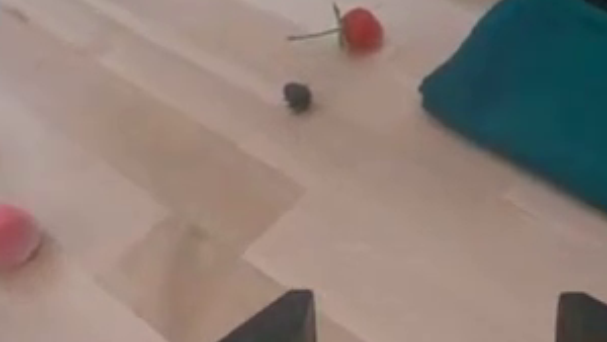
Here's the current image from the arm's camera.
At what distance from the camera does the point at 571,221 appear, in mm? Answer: 276mm or so.
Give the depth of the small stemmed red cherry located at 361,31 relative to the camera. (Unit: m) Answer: That's 0.380m.
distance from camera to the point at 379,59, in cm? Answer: Its depth is about 37.7cm.
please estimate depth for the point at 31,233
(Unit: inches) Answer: It's roughly 12.6in from the lens.
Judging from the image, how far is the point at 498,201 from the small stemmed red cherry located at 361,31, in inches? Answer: That's roughly 5.5in.
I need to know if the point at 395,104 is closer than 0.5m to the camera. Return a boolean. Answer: true
